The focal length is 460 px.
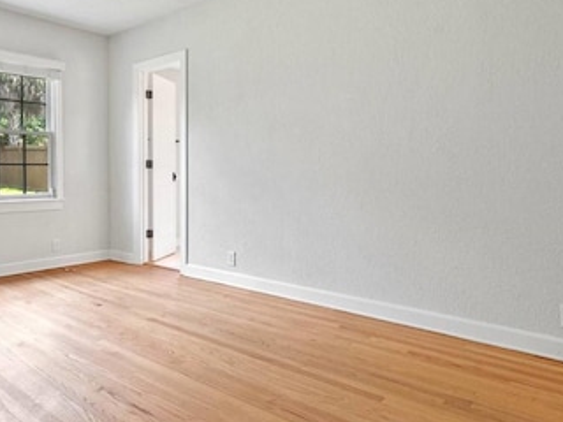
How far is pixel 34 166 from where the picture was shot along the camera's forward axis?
4.51 meters

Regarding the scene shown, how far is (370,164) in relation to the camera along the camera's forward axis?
350cm

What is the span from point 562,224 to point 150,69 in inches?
149

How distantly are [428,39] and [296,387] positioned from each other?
7.62ft

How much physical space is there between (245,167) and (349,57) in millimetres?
1249

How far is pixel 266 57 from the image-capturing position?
3896 millimetres

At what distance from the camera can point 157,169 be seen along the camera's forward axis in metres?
5.33

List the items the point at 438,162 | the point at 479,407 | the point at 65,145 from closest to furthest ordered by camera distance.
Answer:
1. the point at 479,407
2. the point at 438,162
3. the point at 65,145

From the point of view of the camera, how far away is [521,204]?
119 inches

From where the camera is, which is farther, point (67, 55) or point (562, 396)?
point (67, 55)

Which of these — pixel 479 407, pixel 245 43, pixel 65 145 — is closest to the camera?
pixel 479 407

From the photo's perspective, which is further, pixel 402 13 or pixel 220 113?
pixel 220 113

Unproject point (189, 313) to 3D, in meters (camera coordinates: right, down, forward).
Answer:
(-0.70, 0.75, 3.37)

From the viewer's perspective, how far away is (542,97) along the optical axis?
2928 millimetres

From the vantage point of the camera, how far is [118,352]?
257 centimetres

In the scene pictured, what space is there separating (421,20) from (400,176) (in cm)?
104

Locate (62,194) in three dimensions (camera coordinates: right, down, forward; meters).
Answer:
(-2.43, -0.18, 4.72)

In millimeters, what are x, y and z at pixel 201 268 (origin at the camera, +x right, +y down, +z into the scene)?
(-806, 542, 4440)

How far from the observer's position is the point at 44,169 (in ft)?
15.1

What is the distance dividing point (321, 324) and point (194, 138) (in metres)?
2.11

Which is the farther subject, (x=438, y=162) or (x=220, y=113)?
(x=220, y=113)

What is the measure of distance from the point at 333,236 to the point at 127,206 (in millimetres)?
2579

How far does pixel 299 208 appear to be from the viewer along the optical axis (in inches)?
151
